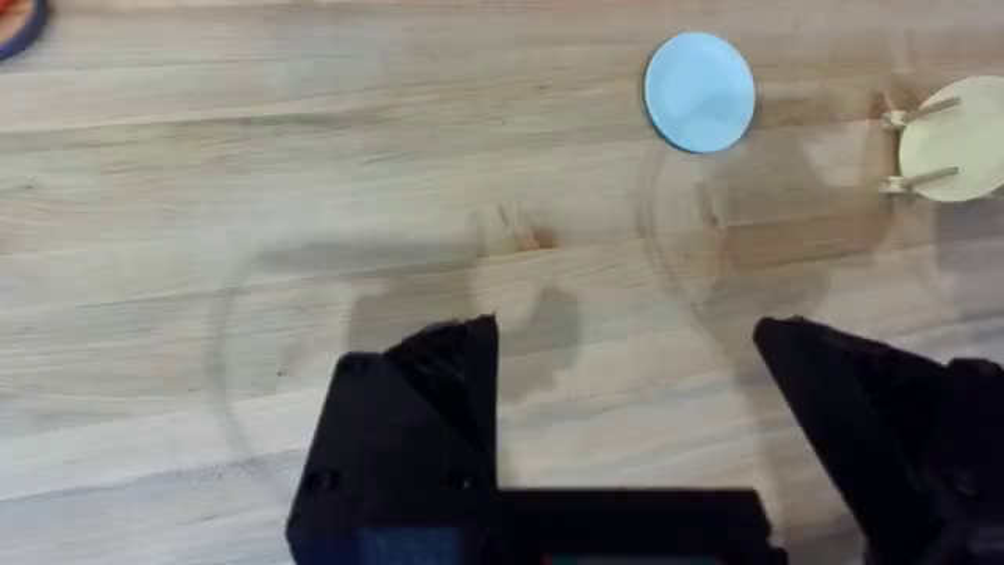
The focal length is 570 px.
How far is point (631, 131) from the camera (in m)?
0.538
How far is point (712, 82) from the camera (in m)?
0.549
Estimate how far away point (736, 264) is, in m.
0.558
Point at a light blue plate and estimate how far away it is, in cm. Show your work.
Pixel: (698, 77)
Endpoints: (700, 33), (700, 151)
Apparent size = 151 − 33 = 118 px
Actual size ≈ 11.2 cm
Depth = focal length × actual size / apparent size = 570 × 11.2 / 118 = 54.1 cm
